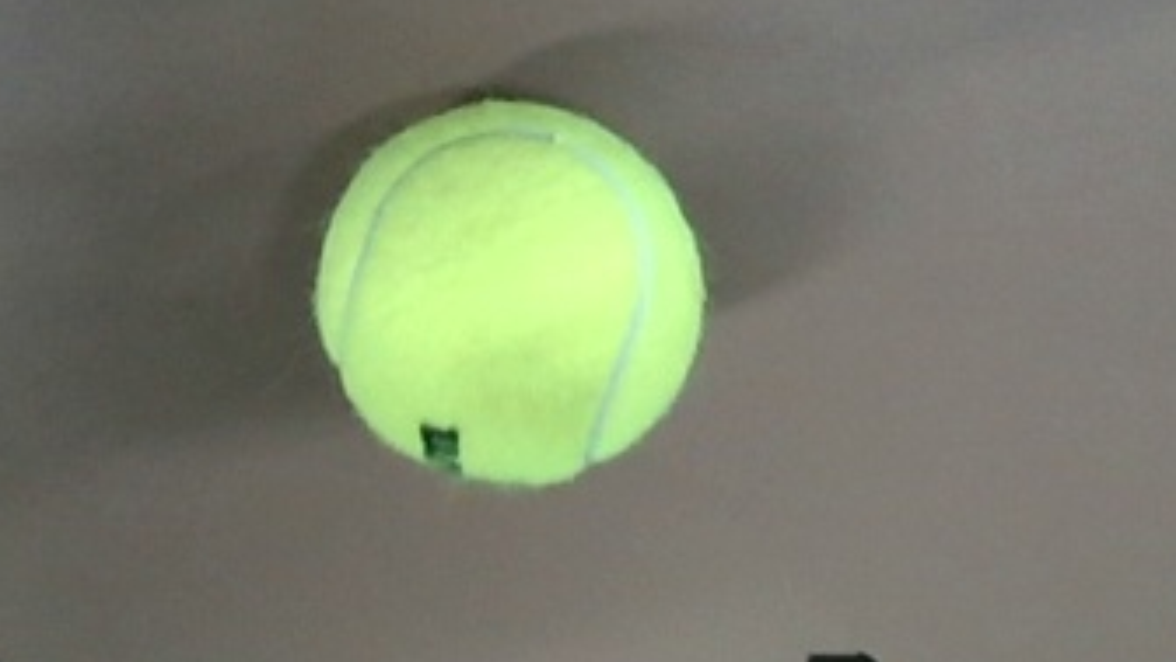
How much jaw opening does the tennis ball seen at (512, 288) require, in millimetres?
roughly 65 mm
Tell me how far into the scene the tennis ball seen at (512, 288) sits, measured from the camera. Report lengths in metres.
The depth is 0.213 m.
